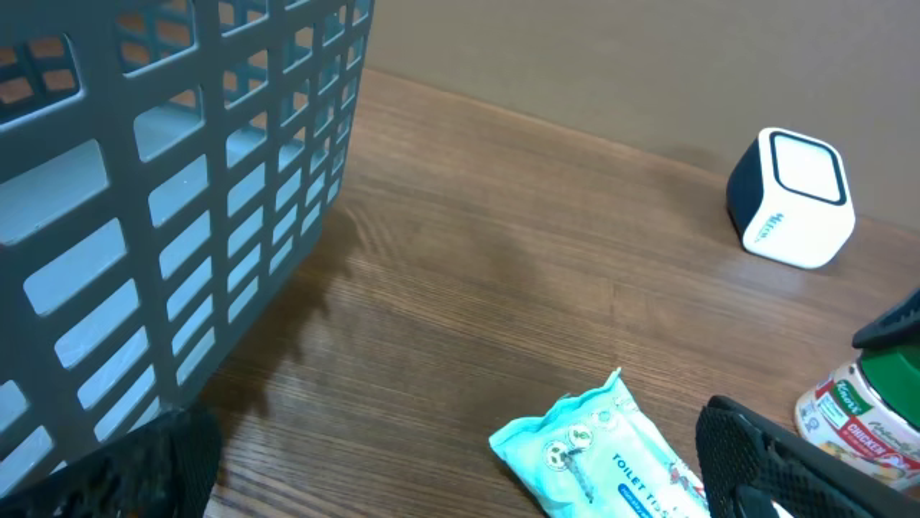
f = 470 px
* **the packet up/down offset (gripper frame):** 112 millimetres down.
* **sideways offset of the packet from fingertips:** 63 millimetres to the right.
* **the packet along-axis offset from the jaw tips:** 90 millimetres.
